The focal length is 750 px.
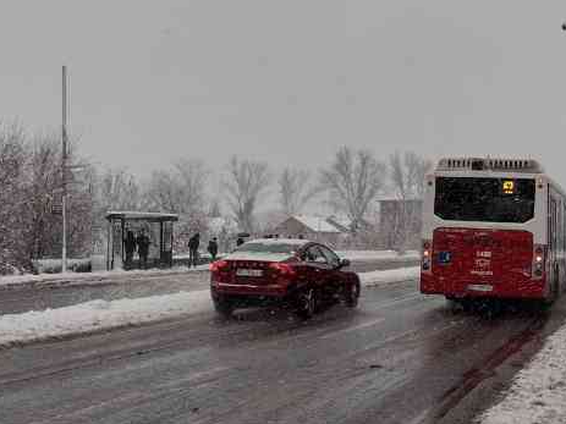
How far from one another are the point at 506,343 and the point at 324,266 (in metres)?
5.71

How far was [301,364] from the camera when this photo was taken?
9.95m

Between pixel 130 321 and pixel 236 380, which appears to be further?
pixel 130 321

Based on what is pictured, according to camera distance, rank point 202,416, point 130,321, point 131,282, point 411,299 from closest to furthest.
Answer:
point 202,416, point 130,321, point 411,299, point 131,282

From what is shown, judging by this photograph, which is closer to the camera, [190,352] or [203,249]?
[190,352]

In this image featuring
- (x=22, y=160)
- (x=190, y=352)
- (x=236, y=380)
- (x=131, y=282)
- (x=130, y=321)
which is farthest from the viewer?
(x=22, y=160)

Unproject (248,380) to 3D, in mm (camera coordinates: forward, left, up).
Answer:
(8892, 366, -1922)

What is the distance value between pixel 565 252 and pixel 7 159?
24.2 m

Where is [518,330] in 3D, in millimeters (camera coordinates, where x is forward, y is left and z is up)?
(13779, -4394, -2219)

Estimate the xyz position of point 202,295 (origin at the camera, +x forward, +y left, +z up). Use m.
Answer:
(18.68, 1.88, -1.98)

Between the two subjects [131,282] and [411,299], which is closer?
[411,299]

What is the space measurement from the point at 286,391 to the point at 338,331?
5219mm

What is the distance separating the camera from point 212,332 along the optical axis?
518 inches

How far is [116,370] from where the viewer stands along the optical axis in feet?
31.3

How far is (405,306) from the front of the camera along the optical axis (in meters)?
18.5

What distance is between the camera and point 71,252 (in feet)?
127

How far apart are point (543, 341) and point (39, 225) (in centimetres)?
2782

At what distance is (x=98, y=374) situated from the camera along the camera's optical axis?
9.33 meters

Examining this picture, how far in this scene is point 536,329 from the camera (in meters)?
14.0

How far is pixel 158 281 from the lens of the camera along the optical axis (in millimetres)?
27922

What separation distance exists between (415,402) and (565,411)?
1.54m

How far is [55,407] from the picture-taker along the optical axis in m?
7.59

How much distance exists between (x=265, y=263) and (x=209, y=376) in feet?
21.3
